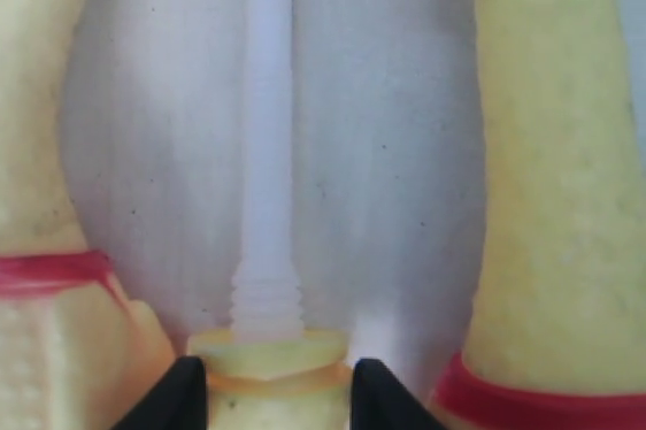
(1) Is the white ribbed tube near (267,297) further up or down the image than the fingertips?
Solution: up
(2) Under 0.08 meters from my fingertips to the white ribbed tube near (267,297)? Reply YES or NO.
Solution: YES
